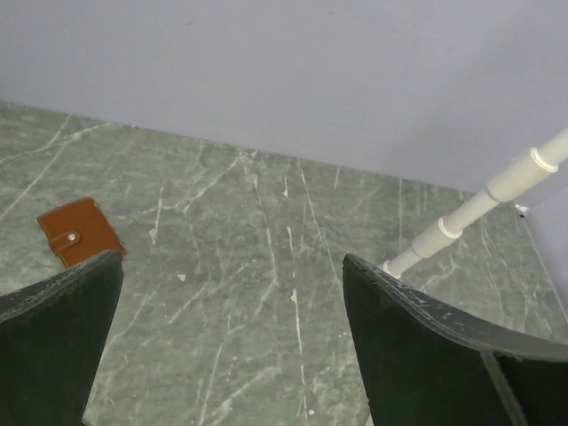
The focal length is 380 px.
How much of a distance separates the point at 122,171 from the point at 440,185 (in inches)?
26.65

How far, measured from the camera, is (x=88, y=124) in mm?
615

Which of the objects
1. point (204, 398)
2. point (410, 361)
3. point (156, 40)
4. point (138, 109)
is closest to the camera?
point (410, 361)

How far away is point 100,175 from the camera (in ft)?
1.897

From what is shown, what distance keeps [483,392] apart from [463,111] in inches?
28.96

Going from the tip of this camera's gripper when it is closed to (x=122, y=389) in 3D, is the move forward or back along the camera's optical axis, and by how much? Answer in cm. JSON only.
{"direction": "forward", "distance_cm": 30.0}

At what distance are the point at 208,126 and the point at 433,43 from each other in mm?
378

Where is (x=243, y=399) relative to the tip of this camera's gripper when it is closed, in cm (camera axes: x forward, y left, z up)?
(35.1, 3.3, -22.8)

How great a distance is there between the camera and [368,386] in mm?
119

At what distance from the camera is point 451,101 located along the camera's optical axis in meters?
0.687

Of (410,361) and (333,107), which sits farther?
(333,107)

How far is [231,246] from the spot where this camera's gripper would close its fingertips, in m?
0.465

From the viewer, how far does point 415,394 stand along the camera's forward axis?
0.088m

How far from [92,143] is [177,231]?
0.680ft

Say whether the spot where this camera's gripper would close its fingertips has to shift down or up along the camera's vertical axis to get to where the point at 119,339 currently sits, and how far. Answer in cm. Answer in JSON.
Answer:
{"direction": "down", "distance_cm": 14.5}

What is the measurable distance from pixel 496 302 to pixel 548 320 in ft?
0.413

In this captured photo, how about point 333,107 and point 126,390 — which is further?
point 333,107

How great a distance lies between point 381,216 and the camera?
77.2 cm

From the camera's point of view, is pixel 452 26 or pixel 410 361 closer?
pixel 410 361

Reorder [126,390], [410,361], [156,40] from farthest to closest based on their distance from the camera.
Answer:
[156,40]
[126,390]
[410,361]

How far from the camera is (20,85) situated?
0.563m

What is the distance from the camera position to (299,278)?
62.7 centimetres

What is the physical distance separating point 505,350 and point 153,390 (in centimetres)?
48.6

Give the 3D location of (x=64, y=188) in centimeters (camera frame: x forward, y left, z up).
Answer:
(54.3, 32.9, 3.7)

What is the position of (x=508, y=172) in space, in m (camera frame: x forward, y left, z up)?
(0.451, -0.250, 0.045)

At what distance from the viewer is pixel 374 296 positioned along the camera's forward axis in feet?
0.378

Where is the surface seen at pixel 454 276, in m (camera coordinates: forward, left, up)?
(0.767, -0.326, -0.122)
